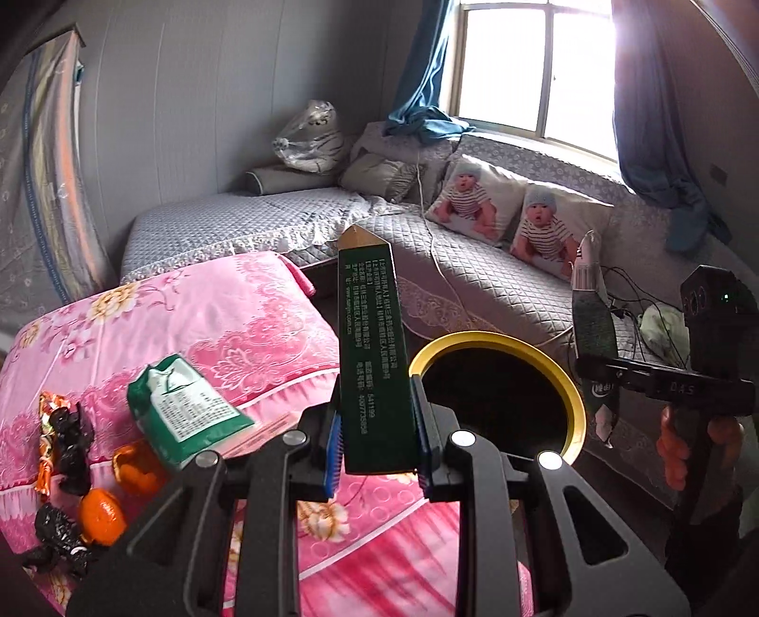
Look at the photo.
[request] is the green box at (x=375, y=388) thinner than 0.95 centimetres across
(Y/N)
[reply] N
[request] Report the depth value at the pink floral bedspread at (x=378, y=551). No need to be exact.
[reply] 17 centimetres
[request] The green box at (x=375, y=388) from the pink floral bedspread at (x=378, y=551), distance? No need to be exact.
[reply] 18 centimetres
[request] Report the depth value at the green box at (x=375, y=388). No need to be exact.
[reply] 10 centimetres
